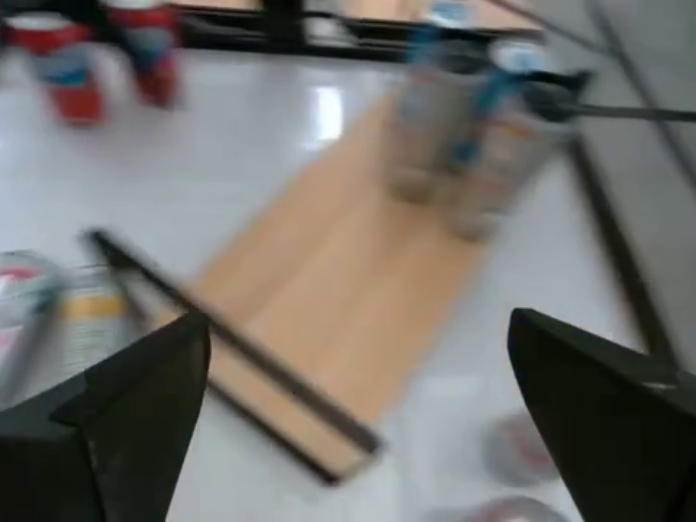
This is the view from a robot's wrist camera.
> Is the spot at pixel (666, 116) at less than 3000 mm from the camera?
yep
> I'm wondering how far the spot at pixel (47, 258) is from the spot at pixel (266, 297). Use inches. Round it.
9
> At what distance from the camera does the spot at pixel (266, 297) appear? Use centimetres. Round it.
40
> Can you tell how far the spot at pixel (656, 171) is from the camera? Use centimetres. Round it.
205
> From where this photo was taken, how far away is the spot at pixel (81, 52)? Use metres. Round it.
0.46
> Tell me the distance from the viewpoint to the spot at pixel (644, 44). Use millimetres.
2613
